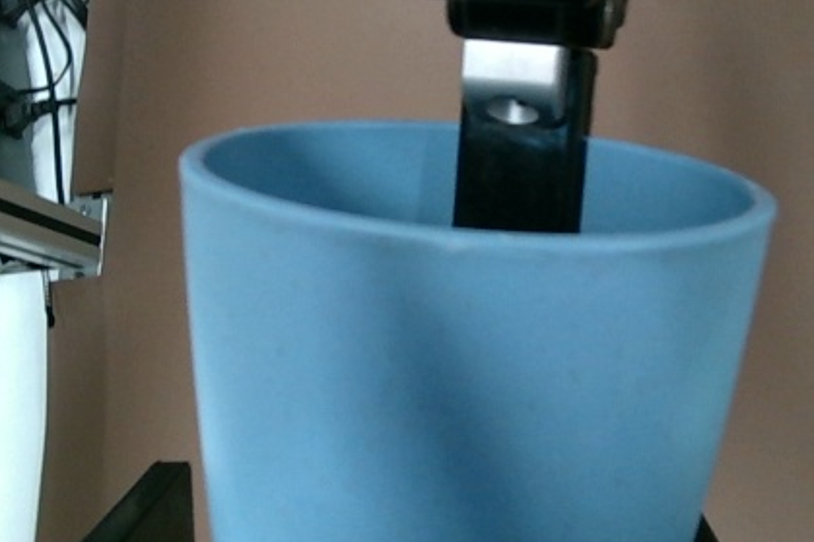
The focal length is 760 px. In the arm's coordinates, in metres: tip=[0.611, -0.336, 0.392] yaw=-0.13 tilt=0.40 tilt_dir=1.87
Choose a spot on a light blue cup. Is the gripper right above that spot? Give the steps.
Light blue cup: pixel (461, 424)
Where the gripper would land: (417, 479)
Gap right in the picture ≈ 0.025 m
Gap up in the picture ≈ 0.012 m
Picture right, in the arm's axes = (cos(yaw), sin(yaw)) = (cos(-0.13), sin(-0.13)) = (0.992, -0.130)
Picture up, in the arm's axes = (-sin(yaw), cos(yaw)) = (0.130, 0.992)
Move = gap right × picture right + gap up × picture up = 0.025 × (0.992, -0.130) + 0.012 × (0.130, 0.992) = (0.026, 0.009) m
Goal = tip + move = (0.611, -0.336) + (0.026, 0.009) = (0.637, -0.327) m
Distance to move = √(0.026² + 0.009²) = 0.028 m
Lined up (within 0.02 m)? 0.028 ≥ 0.02, so no
